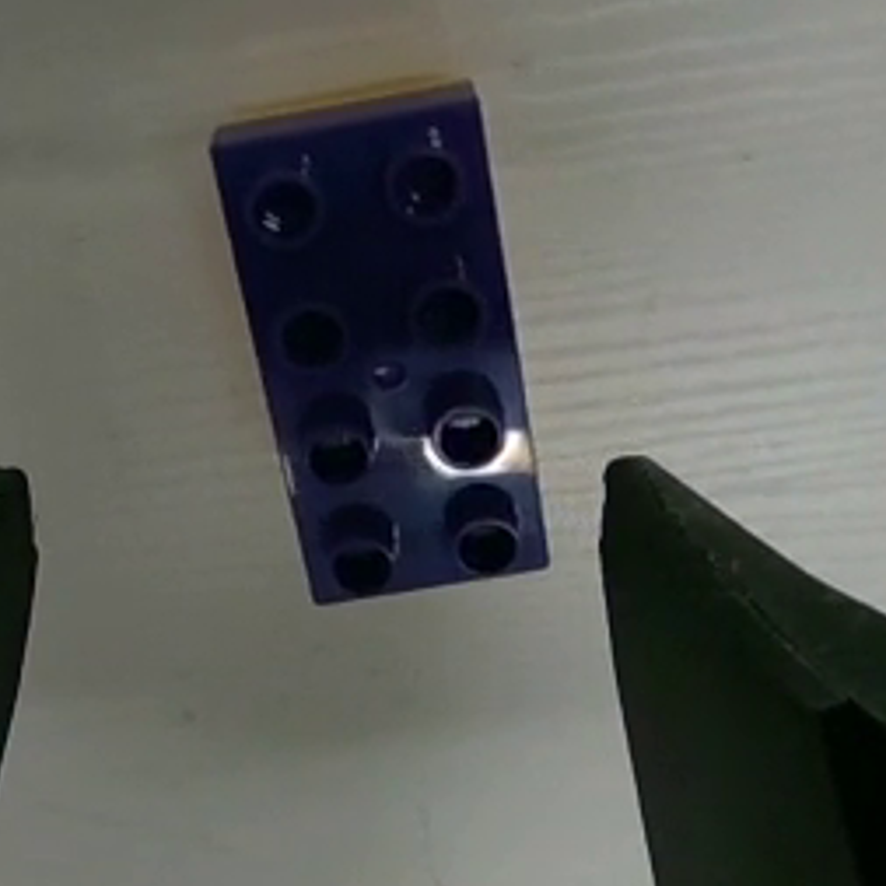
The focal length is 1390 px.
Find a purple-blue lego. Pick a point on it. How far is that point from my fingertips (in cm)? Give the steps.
Where the fingertips would meet: at (315, 490), depth ≈ 14.9 cm
Purple-blue lego: at (362, 211), depth ≈ 16.0 cm
Forward = object depth − fingertip depth = 16.0 − 14.9 = 1.1 cm
Right of the fingertips ≈ 0.5 cm
Down from the fingertips ≈ -3.1 cm
Total distance = √(forward² + right² + down²) = √(1.1² + 0.5² + (-3.1)²) = 3.3 cm
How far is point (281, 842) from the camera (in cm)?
23.2
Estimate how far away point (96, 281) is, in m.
0.193
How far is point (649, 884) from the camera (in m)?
0.237
